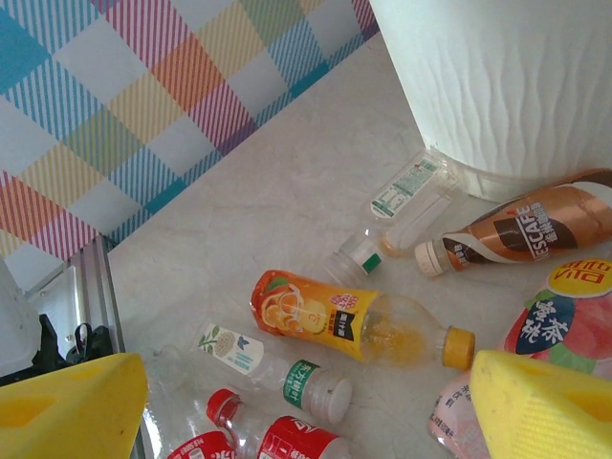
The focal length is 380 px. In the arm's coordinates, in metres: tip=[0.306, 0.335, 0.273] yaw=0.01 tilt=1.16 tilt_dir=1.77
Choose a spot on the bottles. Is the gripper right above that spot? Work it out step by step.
Bottles: at (316, 316)
Where the gripper would land: below the image
Gap right in the image ≈ -0.076 m
Gap up in the image ≈ 0.115 m
Image right, in the arm's axes = (cos(yaw), sin(yaw)) = (cos(0.01), sin(0.01)) = (1.000, 0.010)
Image up, in the arm's axes = (-sin(yaw), cos(yaw)) = (-0.010, 1.000)
Move = gap right × image right + gap up × image up = -0.076 × (1.000, 0.010) + 0.115 × (-0.010, 1.000) = (-0.077, 0.114) m
New position = tip + move = (0.306, 0.335) + (-0.077, 0.114) = (0.229, 0.449) m
Distance to move = √((-0.077)² + 0.114²) = 0.138 m
Lined up (within 0.02 m)? 0.138 ≥ 0.02, so no
